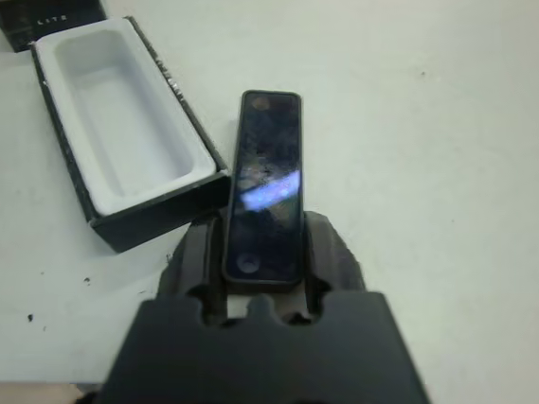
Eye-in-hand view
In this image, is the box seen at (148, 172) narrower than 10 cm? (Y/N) Y
